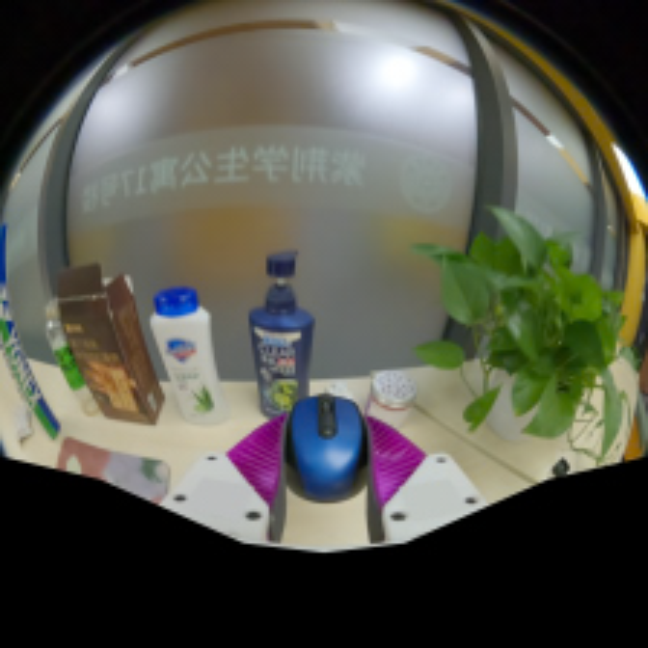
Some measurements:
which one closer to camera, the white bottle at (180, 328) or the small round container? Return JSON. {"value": "white bottle"}
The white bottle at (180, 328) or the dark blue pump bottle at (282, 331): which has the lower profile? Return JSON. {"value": "white bottle"}
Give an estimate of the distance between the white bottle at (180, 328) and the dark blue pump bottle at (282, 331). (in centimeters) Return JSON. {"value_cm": 11.8}
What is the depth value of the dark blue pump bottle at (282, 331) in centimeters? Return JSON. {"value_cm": 28.2}
